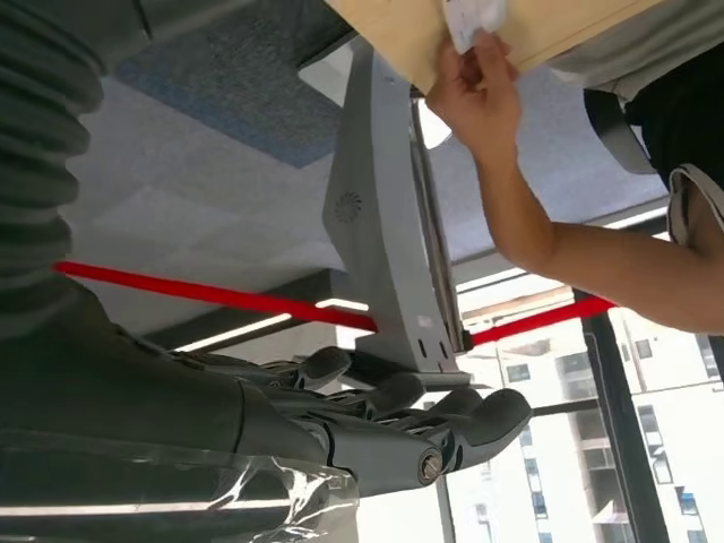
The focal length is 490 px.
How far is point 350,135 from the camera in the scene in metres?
1.41

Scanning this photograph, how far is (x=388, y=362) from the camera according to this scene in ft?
3.85

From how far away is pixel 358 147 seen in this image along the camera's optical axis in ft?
4.55

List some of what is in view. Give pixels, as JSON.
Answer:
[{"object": "card", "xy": [476, 15]}]

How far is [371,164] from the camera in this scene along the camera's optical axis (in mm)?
1355

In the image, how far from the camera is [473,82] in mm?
477

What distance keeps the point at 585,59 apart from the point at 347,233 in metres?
0.78

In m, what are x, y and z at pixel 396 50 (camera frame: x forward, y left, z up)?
(0.468, -0.034, 0.213)

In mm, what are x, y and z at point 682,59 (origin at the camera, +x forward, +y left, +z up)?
(662, -460, 305)

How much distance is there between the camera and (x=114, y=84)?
1.56 m

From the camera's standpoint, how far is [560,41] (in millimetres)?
478

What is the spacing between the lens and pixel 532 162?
240.5 centimetres
